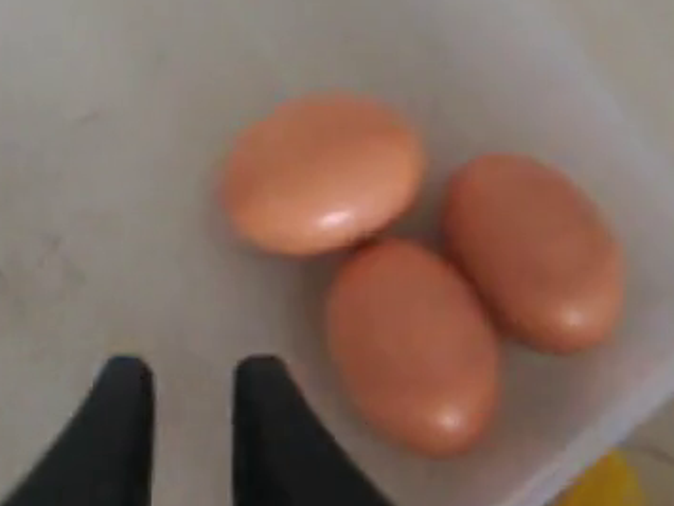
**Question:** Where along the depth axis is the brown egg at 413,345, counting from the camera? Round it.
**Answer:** 0.24 m

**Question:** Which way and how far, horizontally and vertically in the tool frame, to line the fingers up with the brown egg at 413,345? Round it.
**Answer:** right by 0.05 m, down by 0.05 m

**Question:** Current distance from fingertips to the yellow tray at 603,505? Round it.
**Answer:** 0.19 m

